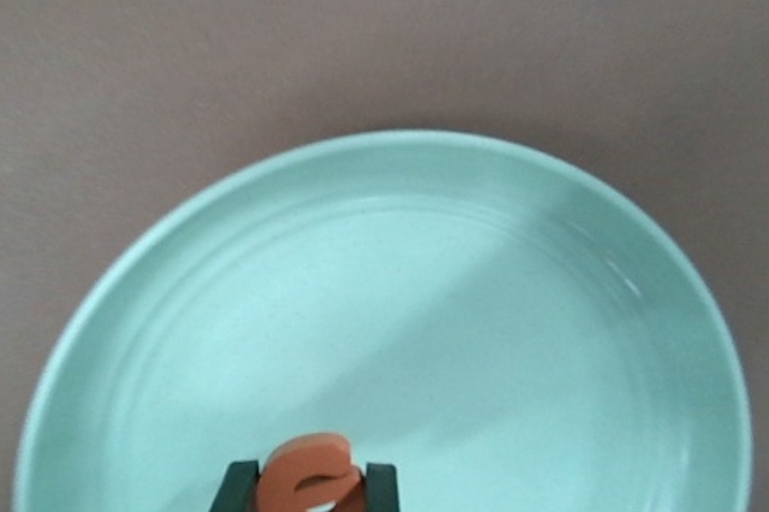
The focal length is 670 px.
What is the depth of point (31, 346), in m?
0.184
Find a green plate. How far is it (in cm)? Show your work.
Position in the image: (447, 300)
Endpoints: (70, 322), (747, 417)
Apparent span = √((747 − 70)² + (417 − 322)²) = 684 px
Real span ≈ 18.2 cm
Distance = focal length × real span / apparent span = 670 × 18.2 / 684 = 17.8 cm
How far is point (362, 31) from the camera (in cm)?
18.2
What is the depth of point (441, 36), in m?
0.185
